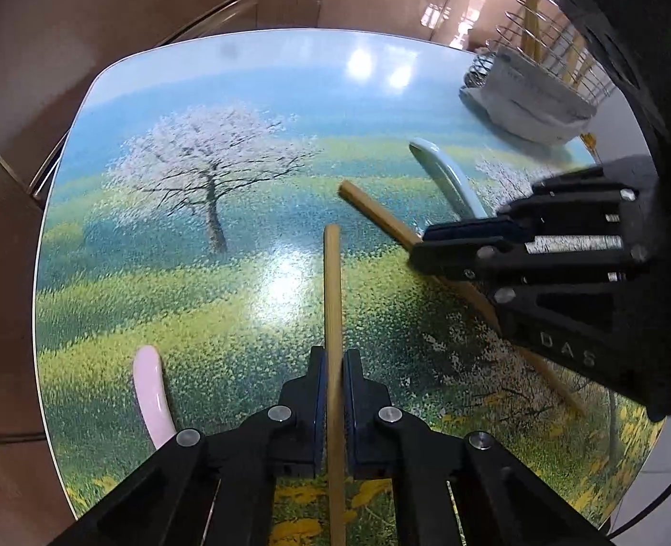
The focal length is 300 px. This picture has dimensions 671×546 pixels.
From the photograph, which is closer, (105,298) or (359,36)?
(105,298)

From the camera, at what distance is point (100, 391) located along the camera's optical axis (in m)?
0.100

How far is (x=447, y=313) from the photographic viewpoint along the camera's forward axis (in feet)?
0.484

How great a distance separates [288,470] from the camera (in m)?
0.064

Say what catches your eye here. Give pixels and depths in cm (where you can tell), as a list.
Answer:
- wire utensil basket (534,96)
- pink spoon (153,392): 9.7 cm

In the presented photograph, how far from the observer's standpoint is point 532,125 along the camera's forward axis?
0.198 meters

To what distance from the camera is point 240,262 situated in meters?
0.137

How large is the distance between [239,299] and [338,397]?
0.062 metres

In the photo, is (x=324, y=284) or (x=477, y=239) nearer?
(x=477, y=239)

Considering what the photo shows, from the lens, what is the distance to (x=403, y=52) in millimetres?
247

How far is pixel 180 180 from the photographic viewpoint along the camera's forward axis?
146 millimetres

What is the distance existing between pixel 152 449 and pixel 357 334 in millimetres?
113

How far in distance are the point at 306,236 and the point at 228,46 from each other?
21.8 centimetres

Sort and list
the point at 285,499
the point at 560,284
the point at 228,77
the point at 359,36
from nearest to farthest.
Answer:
the point at 560,284
the point at 285,499
the point at 228,77
the point at 359,36

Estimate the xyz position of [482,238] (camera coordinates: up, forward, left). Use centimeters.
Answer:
(1.4, 11.3, -6.2)

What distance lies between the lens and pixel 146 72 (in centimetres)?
17.7

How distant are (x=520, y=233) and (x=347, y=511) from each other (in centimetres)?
14.8

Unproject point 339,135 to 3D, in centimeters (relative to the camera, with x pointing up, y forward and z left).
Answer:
(9.0, 17.8, -0.3)
